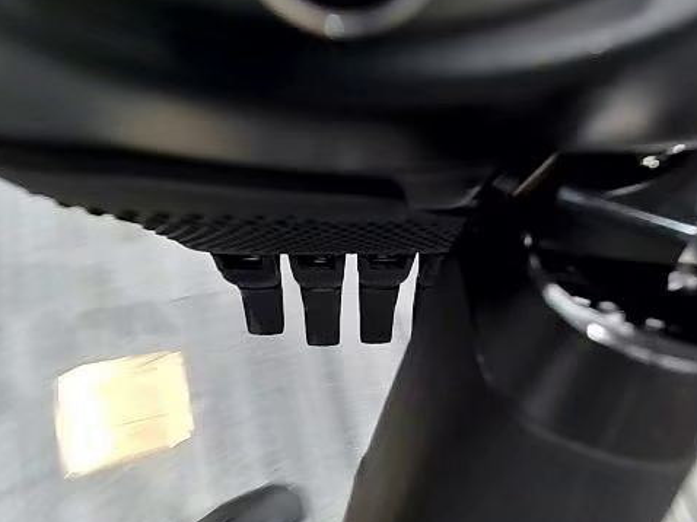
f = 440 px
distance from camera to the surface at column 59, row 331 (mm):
587
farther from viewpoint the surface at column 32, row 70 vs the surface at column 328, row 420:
surface at column 328, row 420
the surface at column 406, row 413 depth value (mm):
67
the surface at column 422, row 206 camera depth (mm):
67
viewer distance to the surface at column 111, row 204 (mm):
70
